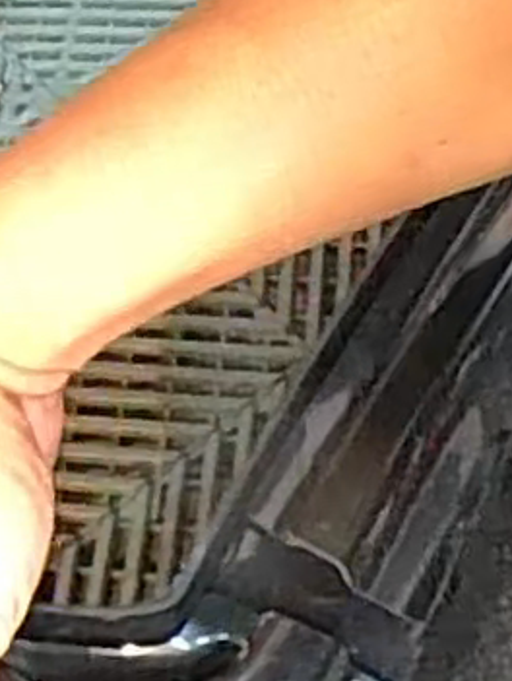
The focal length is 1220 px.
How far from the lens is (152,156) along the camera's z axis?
0.788ft

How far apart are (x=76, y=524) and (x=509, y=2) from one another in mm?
330

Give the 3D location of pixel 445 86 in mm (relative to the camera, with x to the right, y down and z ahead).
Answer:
(38, -51, 242)

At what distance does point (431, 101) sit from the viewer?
244mm

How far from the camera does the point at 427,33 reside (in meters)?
0.24

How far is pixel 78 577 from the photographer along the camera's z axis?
0.50 m

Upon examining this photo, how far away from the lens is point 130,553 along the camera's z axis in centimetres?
50.6

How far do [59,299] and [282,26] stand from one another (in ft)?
0.23

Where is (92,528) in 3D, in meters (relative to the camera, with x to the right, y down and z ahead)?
(-0.066, 0.075, 0.508)

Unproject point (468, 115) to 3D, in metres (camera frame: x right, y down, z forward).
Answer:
(0.044, -0.046, 0.249)

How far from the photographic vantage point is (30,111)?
61.0 cm

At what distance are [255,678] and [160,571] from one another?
22.4 cm

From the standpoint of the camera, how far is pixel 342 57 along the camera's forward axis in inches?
9.37

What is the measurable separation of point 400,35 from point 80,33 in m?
0.43

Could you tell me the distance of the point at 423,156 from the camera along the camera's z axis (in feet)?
0.84

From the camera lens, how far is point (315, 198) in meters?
0.25
